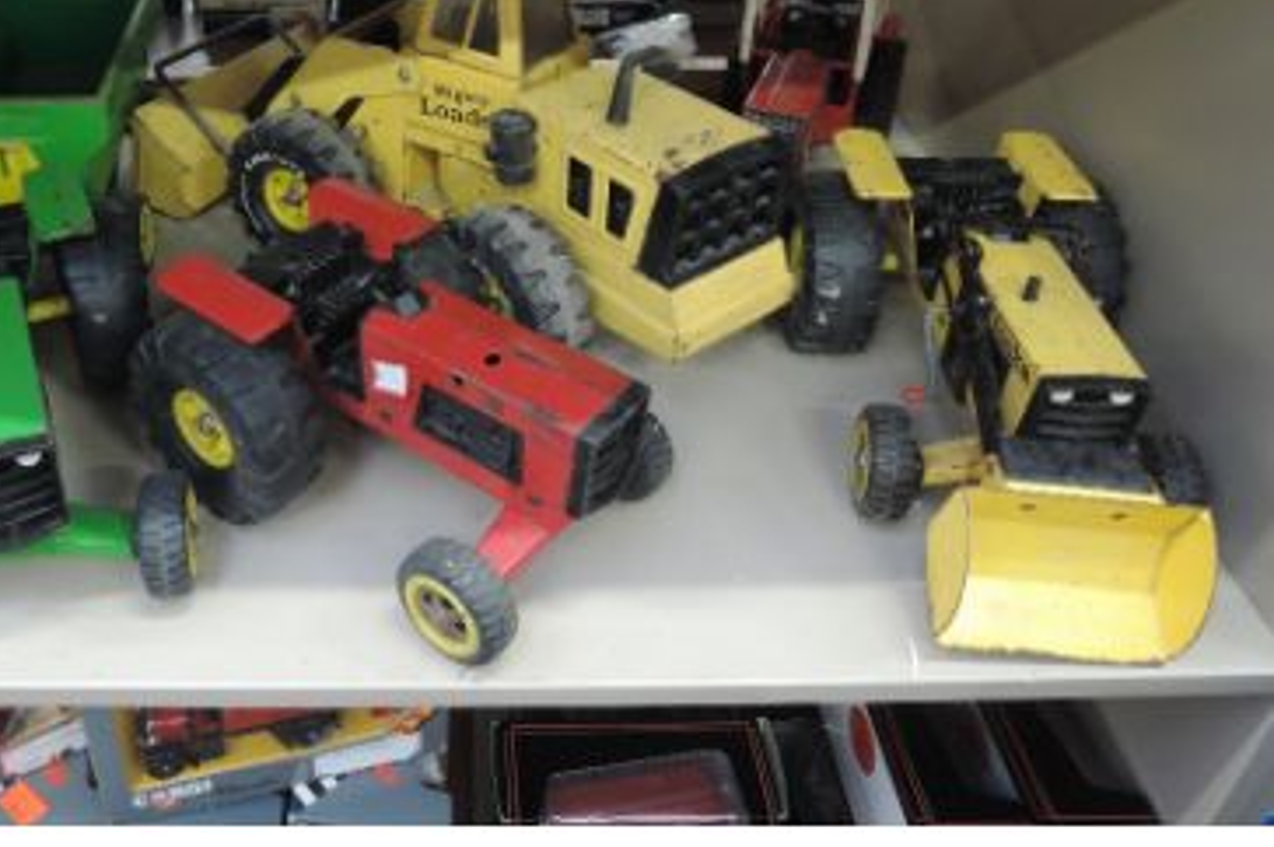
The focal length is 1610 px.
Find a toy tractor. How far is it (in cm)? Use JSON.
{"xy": [491, 148], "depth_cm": 93.4}
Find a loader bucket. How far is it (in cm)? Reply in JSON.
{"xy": [1069, 575], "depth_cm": 76.6}
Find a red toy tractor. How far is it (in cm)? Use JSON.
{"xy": [393, 383], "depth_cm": 82.2}
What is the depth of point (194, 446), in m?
0.829
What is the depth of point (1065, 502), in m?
0.761
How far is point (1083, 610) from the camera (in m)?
0.758
